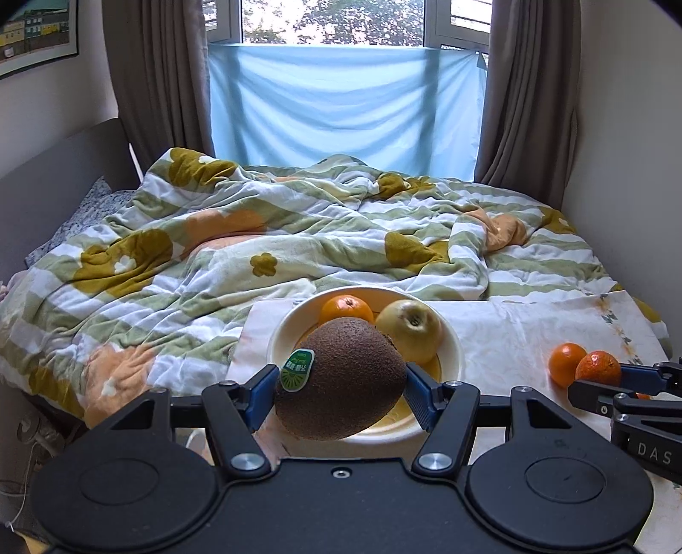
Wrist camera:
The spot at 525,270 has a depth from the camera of 786 mm.
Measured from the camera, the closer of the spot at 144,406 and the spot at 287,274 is the spot at 144,406.
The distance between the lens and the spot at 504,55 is 873 mm.
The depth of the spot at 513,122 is 1059 mm.
